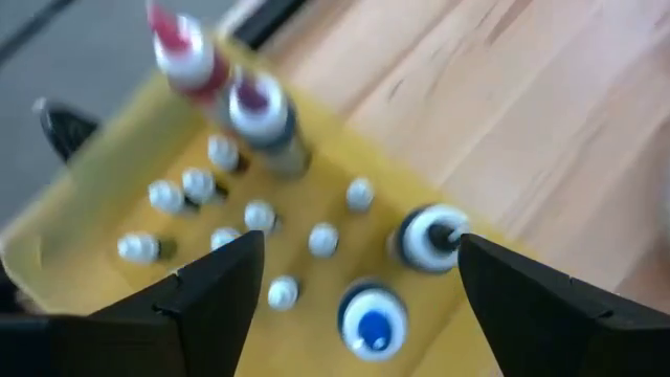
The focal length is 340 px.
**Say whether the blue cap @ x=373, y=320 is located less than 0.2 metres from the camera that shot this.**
Yes

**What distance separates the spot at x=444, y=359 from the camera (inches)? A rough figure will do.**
The distance between the lens and the spot at x=444, y=359 is 9 inches.

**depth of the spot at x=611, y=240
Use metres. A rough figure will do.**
In camera coordinates, the spot at x=611, y=240 has a depth of 0.24 metres.

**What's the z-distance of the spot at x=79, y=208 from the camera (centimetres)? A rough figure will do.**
The depth of the spot at x=79, y=208 is 24 centimetres.

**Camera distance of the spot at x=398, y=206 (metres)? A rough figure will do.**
The distance from the camera to the spot at x=398, y=206 is 0.25 metres.

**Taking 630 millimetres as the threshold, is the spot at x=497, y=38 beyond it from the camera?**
No

